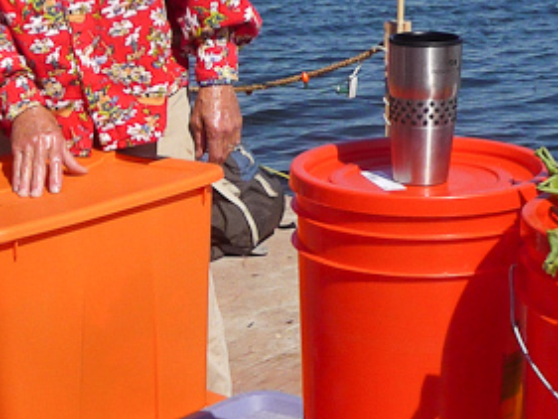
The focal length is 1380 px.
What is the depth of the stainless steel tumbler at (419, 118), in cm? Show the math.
Endpoints: (425, 31), (414, 185)
Real span ≈ 27.6 cm
Apparent span = √((425 - 414)² + (185 - 31)²) = 154 px
Distance = focal length × real span / apparent span = 1380 × 27.6 / 154 = 247.3 cm
